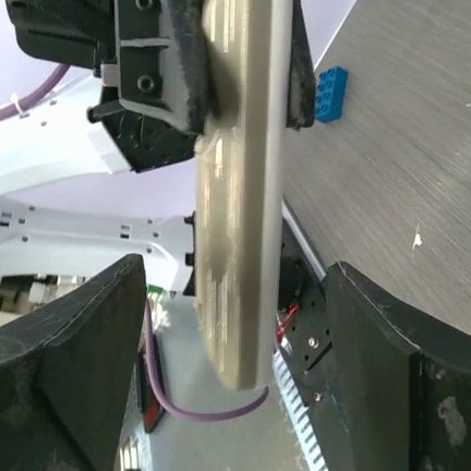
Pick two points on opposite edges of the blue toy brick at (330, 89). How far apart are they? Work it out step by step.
Real size ≈ 6.8 cm
Edge pixels: (326, 122), (334, 67)
Size in the image = √((334 − 326)² + (122 − 67)²) = 56 px
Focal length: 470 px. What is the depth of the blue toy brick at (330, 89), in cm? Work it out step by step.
Depth = focal length × real size ÷ size in the image = 470 × 6.8 ÷ 56 = 57.1 cm
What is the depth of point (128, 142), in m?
0.317
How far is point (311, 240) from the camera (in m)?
0.561
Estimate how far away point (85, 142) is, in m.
0.318
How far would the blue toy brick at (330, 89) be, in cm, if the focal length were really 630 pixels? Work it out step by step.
Depth = focal length × real size ÷ size in the image = 630 × 6.8 ÷ 56 = 76.5 cm
